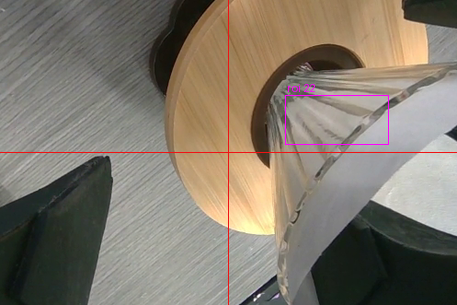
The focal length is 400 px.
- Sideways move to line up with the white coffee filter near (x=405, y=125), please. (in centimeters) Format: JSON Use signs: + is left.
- {"left_cm": -4.1}
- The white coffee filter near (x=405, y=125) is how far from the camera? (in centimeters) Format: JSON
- {"value_cm": 7.7}
